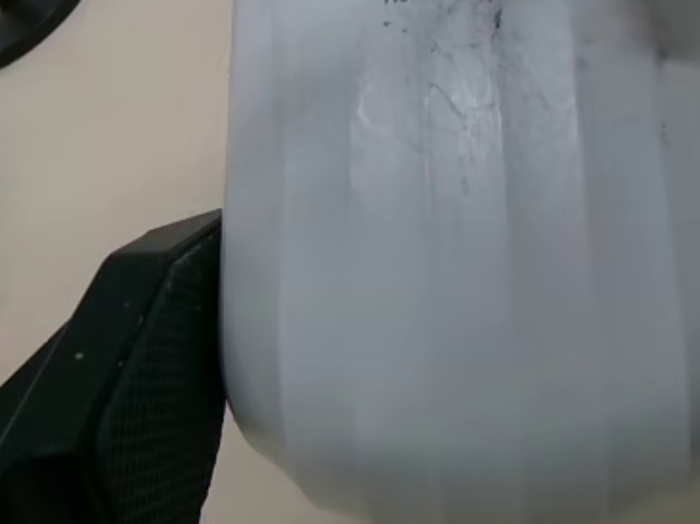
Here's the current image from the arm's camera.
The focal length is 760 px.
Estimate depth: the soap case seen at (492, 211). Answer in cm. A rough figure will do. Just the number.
7
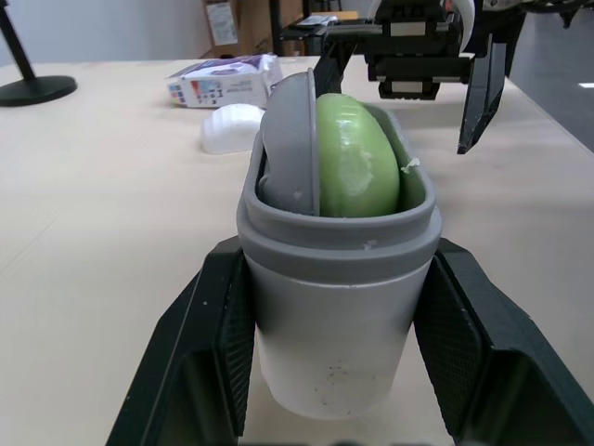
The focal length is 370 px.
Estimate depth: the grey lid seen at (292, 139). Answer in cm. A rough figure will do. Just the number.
7
